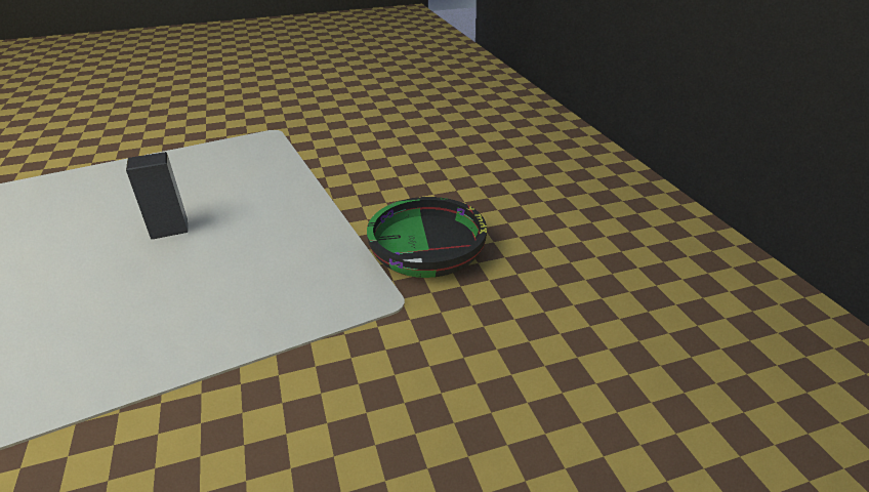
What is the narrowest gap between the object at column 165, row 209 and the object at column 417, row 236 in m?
0.137
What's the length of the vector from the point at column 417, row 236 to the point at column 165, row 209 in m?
0.181
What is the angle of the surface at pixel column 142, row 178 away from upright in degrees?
0
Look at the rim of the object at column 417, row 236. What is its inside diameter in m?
0.074
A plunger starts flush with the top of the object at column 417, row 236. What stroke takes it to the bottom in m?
0.012
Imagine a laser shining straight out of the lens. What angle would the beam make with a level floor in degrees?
35
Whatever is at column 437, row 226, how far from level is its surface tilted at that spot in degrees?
0
